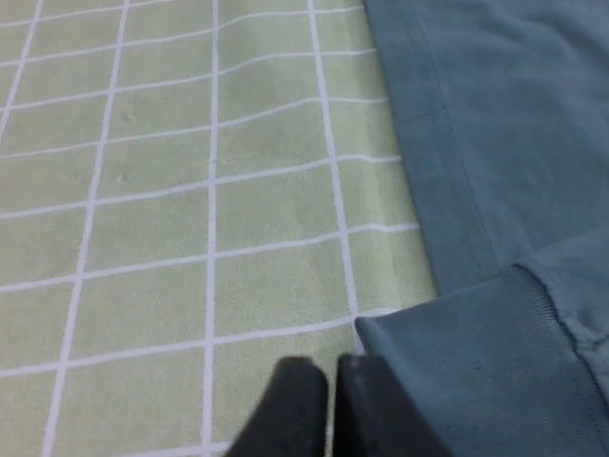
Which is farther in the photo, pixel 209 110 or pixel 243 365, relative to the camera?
pixel 209 110

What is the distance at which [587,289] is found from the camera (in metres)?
0.29

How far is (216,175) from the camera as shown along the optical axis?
13.92 inches

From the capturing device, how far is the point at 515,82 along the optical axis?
0.37 metres

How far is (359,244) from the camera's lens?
1.033ft

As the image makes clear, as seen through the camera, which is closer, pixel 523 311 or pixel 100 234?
pixel 523 311

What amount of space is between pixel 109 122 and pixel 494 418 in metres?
0.22

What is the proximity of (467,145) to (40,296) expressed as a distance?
16.6cm

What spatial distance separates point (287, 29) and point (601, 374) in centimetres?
23.1

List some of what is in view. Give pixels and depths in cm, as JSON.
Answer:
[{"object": "hem", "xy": [412, 103], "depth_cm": 36.9}]

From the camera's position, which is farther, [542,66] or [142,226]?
[542,66]

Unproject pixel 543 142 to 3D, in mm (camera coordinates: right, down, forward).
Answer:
(90, -32, 341)

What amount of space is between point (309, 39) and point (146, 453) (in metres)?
0.22

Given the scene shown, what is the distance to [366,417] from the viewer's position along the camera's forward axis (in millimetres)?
97

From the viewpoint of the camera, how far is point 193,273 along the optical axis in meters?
0.32

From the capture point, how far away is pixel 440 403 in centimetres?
26.4

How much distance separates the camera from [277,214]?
1.089ft

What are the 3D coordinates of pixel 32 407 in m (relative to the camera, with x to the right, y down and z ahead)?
(-0.084, 0.055, 0.285)
